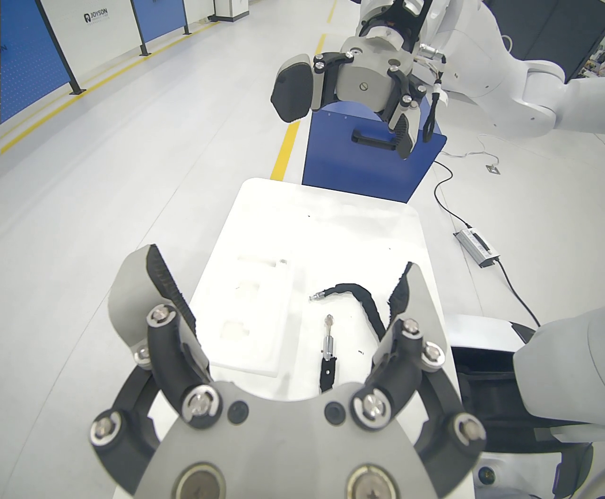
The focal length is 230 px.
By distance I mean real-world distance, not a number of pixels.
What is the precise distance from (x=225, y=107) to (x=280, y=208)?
7.269 ft

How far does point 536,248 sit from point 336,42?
478.1 centimetres

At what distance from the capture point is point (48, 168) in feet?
5.25

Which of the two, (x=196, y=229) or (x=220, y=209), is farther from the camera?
(x=220, y=209)

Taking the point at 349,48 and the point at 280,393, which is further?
the point at 280,393

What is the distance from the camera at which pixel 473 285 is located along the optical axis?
51.72 inches

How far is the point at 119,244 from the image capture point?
49.73 inches

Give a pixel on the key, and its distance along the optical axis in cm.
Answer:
(328, 346), 46.8 cm

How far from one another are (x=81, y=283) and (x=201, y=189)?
888mm

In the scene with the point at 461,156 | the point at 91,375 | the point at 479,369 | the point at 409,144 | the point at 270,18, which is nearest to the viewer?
the point at 409,144

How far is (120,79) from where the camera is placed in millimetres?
2574

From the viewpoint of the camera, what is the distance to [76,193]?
1.47 meters

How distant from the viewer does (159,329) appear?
0.07 metres

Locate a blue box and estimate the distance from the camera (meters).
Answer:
(373,155), 0.721 meters

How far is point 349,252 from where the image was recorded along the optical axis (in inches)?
24.86

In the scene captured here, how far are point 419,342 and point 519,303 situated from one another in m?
1.81

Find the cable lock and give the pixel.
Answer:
[363,303]

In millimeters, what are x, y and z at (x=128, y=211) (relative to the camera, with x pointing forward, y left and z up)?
(1411, 1027, 268)

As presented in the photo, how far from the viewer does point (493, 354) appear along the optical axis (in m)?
0.74

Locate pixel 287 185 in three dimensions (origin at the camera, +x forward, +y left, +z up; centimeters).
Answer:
(77.4, 0.8, 23.1)
